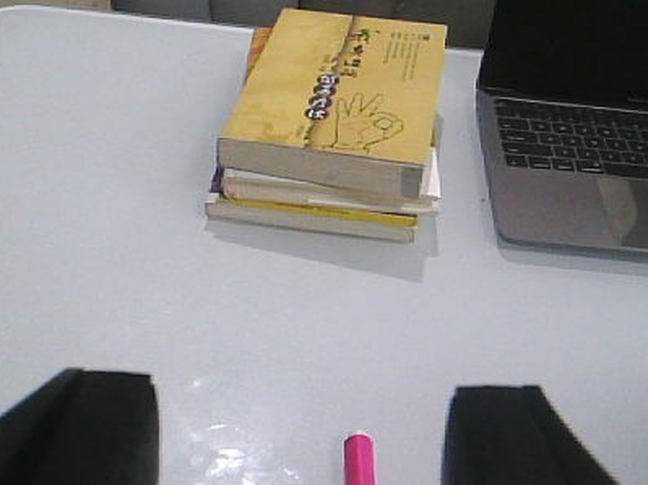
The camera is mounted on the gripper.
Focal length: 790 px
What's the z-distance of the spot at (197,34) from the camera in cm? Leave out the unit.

78.9

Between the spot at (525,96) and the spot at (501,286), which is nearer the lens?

spot at (501,286)

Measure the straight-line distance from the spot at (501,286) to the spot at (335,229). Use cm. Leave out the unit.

12.4

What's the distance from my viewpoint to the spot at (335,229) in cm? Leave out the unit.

57.8

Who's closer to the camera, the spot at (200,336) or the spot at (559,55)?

spot at (200,336)

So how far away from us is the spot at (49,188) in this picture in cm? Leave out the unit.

59.2

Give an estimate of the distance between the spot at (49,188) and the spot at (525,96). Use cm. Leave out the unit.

42.3

